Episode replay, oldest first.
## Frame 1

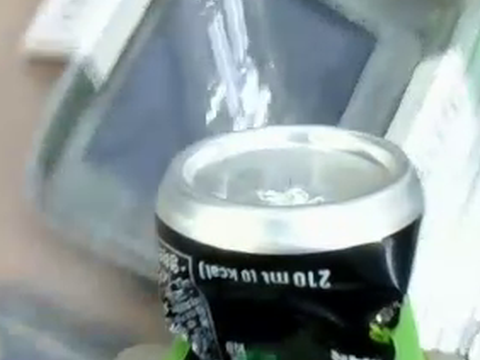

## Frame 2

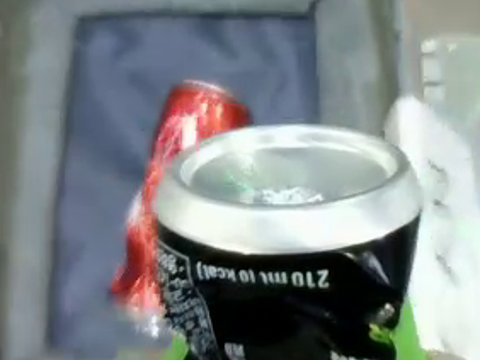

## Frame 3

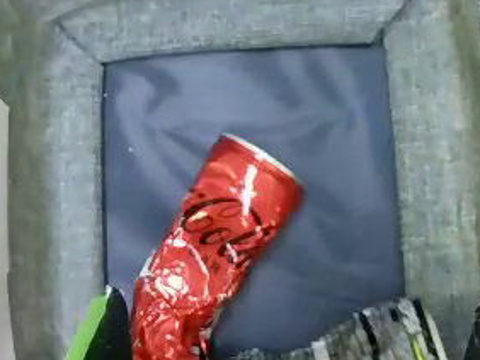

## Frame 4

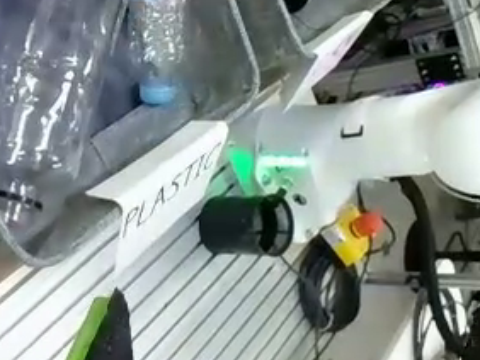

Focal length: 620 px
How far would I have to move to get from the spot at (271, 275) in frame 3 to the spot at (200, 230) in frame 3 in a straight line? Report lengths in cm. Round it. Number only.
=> 6
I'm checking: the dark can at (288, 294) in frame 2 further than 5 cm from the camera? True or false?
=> true
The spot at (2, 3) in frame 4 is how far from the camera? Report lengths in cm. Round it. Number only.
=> 46
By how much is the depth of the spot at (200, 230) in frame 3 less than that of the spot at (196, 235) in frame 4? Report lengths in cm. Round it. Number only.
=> 54
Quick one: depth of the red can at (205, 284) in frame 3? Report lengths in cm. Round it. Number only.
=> 28
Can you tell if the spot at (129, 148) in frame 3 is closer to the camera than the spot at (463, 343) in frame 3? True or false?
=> false
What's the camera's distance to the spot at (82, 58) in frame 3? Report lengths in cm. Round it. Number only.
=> 33
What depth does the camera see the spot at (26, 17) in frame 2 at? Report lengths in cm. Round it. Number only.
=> 37
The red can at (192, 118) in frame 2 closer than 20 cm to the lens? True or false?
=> false
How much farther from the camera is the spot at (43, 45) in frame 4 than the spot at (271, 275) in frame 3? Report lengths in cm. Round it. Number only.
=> 17
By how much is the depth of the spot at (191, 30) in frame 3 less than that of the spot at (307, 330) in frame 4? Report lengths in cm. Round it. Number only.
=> 67
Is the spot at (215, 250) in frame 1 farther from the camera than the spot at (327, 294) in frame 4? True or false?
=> false
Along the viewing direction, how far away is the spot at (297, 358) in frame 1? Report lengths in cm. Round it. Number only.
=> 11
